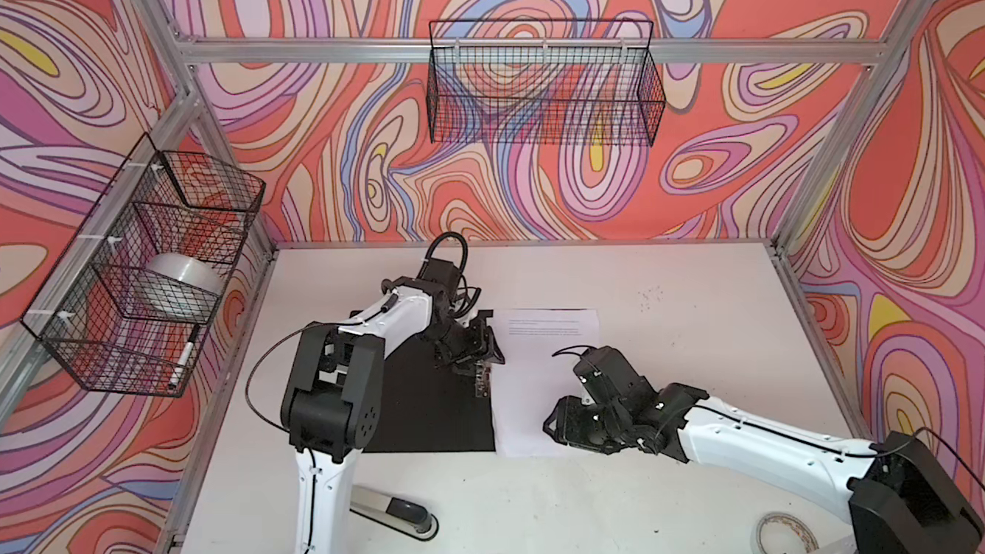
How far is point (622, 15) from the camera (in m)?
0.916
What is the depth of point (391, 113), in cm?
103.4
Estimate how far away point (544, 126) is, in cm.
107.0
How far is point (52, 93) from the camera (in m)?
0.678
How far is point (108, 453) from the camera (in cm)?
77.3
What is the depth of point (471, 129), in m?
1.061
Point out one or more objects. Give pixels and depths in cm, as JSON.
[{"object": "black grey stapler", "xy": [409, 518], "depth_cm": 79.7}, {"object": "silver tape roll in basket", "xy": [186, 270], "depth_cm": 75.8}]
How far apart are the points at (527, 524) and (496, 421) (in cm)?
17.6
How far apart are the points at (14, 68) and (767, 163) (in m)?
1.232
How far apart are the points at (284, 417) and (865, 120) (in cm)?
111.1
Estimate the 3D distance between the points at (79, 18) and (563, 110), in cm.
75.8
